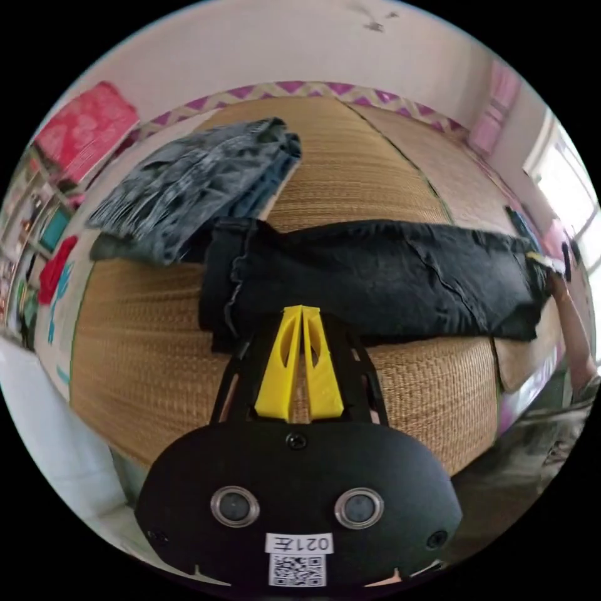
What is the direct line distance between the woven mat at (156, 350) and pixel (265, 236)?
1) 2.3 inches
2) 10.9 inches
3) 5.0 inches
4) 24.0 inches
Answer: 2)
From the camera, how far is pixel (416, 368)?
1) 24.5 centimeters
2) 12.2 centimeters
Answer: 1)
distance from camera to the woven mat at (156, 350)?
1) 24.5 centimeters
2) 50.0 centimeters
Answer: 1)
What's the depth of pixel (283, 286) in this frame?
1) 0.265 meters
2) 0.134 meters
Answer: 1)
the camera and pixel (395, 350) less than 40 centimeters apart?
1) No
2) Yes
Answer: 2)
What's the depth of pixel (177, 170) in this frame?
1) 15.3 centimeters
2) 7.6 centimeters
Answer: 1)
